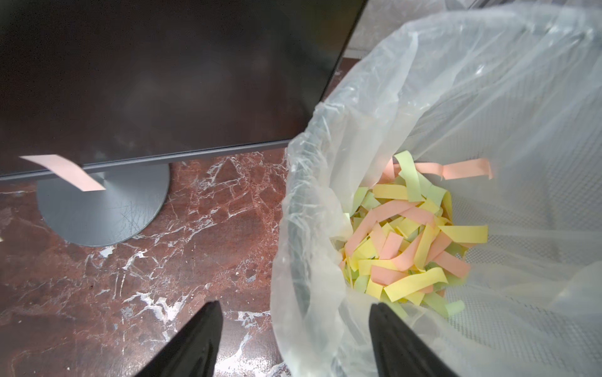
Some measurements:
Q: Is the peach note at (57, 164) still farther away than 200 mm along the line the tool tip is pointing? (yes/no)
A: no
Q: Looking through the gripper camera, what's the vertical distance between the gripper's aim line and the peach note at (57, 164)? A rough figure will do.
A: Nudge it 32 mm up.
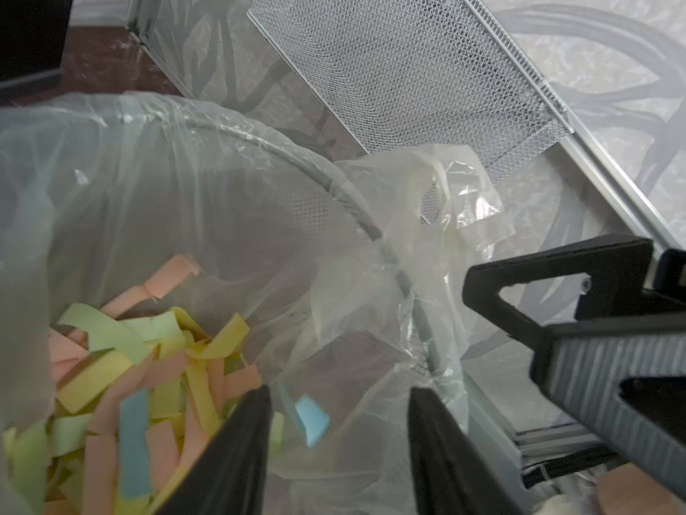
Q: Is the blue sticky note at (134, 407) still farther away than 60 mm along the line the tool tip is pointing? (yes/no)
A: yes
Q: Looking through the gripper camera, what's the vertical distance between the gripper's aim line and the blue sticky note at (134, 407)? A rough figure will do.
A: Nudge it 145 mm down.
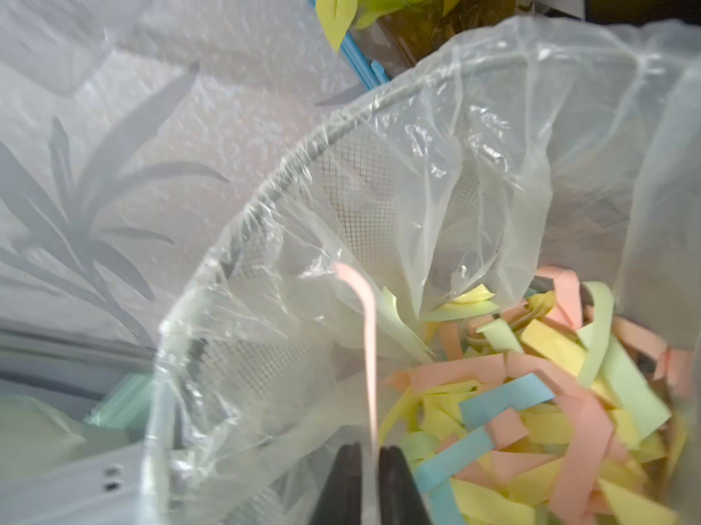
Q: Is the blue sticky note at (524, 392) still farther away than 70 mm along the line the tool tip is pointing? (yes/no)
A: yes
